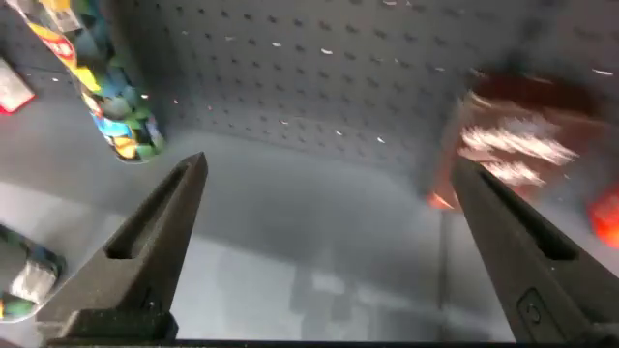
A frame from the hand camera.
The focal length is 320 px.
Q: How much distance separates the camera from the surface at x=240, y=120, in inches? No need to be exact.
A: Approx. 17 inches
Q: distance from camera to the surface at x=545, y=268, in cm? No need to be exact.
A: Approx. 7 centimetres
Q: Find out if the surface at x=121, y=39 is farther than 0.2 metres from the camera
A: Yes
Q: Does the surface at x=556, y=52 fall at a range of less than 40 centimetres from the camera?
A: Yes
